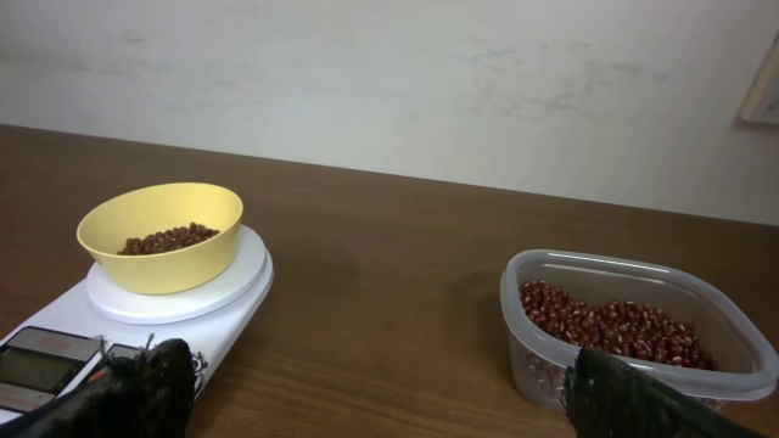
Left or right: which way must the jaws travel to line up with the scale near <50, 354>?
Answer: Left.
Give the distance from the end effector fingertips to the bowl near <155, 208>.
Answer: 34.3 centimeters.
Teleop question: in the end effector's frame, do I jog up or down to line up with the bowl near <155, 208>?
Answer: Down.
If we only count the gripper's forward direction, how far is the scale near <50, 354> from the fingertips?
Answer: 13.4 centimeters.
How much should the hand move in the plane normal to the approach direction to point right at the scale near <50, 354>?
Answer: Left 23.4 centimeters, down 12.8 centimeters.
